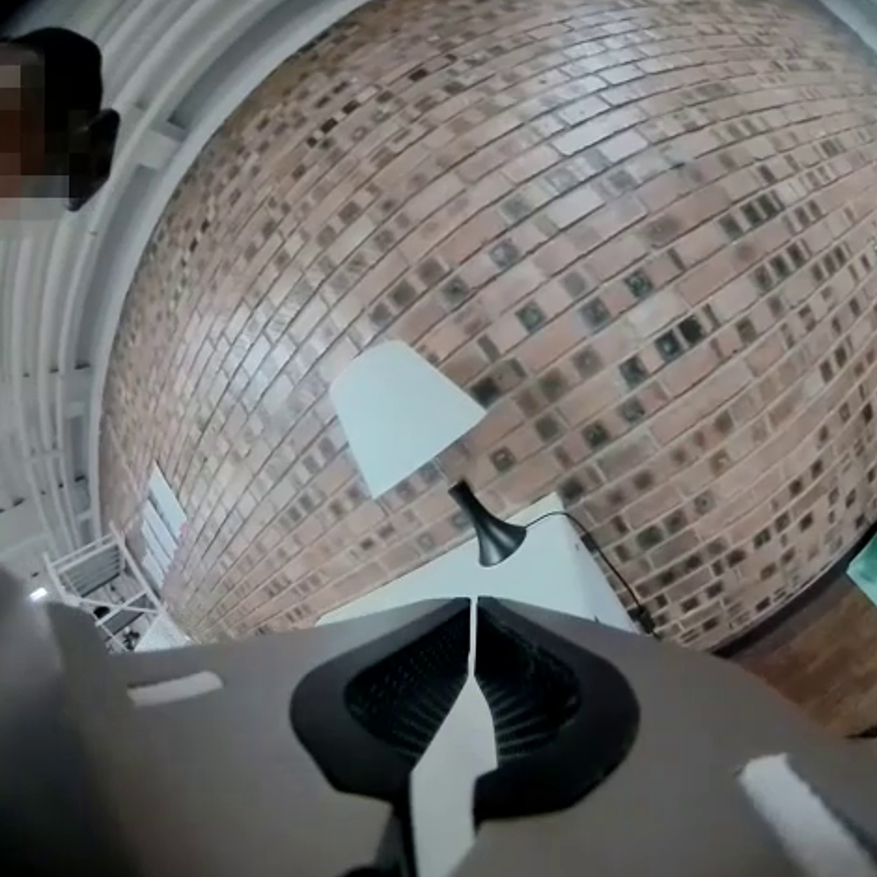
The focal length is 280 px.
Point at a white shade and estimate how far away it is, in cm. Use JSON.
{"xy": [402, 413], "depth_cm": 34.2}
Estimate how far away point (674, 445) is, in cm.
45.7
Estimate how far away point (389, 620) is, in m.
0.080
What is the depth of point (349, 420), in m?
0.374
